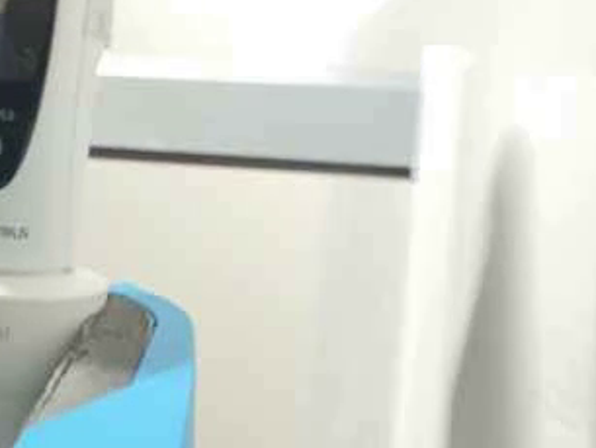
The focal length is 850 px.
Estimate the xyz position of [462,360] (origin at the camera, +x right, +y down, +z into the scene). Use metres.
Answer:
(0.082, 0.068, 0.427)

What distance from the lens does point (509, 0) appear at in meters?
0.423

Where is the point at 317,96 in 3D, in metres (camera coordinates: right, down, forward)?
(0.009, -0.060, 0.399)

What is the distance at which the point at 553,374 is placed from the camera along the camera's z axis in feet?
1.164

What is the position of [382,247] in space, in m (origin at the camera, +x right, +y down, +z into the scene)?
(0.053, 0.015, 0.536)

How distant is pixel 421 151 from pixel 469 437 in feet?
0.465

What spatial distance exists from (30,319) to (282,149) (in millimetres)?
285

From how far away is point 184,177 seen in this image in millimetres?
1191

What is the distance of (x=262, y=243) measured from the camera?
1159 millimetres

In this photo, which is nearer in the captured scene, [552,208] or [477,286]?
[552,208]

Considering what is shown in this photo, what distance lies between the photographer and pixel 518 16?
0.411 meters

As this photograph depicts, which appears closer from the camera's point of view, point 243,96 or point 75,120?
point 75,120

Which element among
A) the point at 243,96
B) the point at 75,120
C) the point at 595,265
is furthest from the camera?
the point at 243,96

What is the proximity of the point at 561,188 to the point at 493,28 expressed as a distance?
0.111m

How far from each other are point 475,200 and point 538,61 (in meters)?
0.073

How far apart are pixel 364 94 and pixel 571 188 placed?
0.101 metres

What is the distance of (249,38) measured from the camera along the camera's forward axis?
3.643ft

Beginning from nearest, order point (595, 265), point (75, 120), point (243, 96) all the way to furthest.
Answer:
point (75, 120)
point (595, 265)
point (243, 96)

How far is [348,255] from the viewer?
605 millimetres

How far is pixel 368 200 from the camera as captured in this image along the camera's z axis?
582mm

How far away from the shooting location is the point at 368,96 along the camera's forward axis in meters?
0.395

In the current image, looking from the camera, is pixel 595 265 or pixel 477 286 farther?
pixel 477 286

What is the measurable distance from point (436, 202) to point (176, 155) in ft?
0.416
